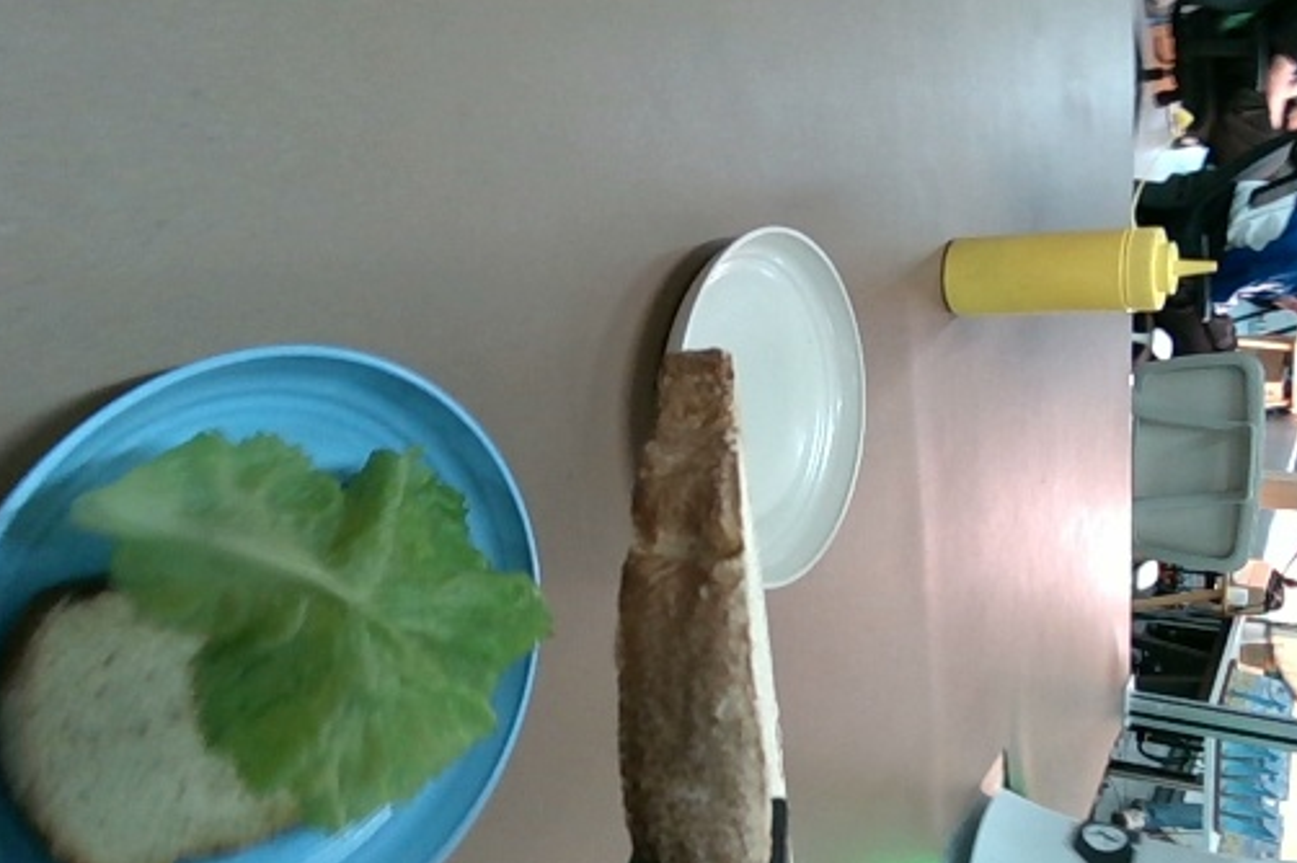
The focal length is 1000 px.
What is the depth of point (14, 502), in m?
0.247
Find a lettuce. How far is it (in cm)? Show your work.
Location: (350, 611)
Edges: (195, 676), (464, 512)
Span in pixels = sqrt((464 - 195)^2 + (676 - 512)^2) = 315 px
Physical span ≈ 10.4 cm
Distance from the camera = focal length * physical span / span in pixels = 1000 * 10.4 / 315 = 33.0 cm
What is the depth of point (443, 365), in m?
0.391
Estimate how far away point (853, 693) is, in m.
0.730
